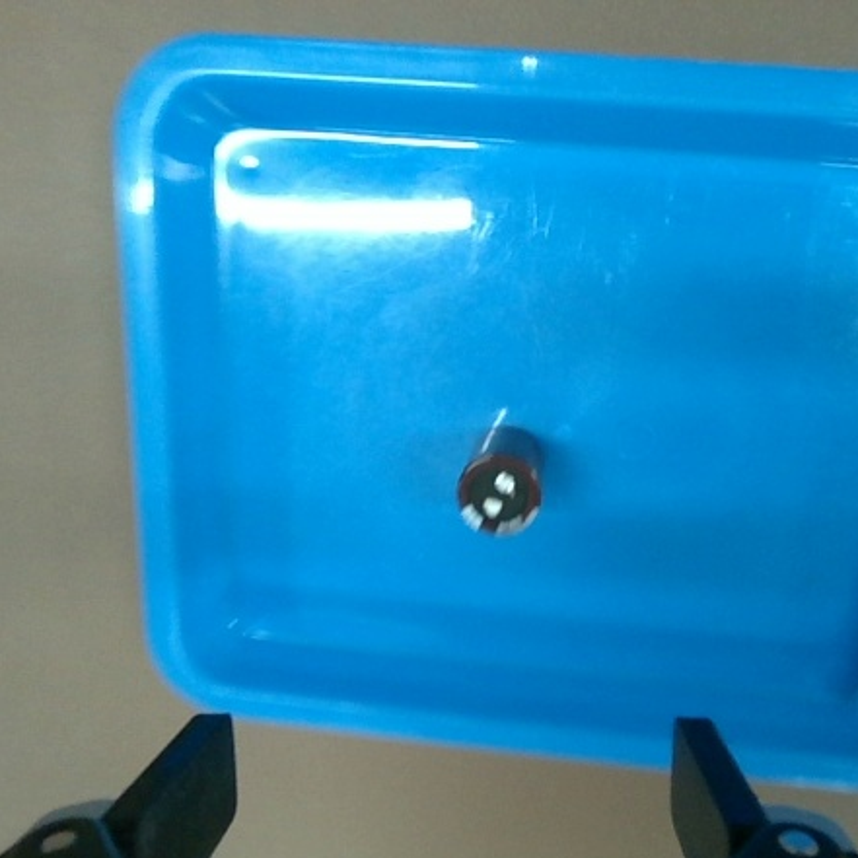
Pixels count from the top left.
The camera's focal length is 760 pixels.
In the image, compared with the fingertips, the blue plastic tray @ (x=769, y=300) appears higher.
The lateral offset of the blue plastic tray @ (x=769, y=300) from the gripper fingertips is 4in right.
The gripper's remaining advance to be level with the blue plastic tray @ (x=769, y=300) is 5in.
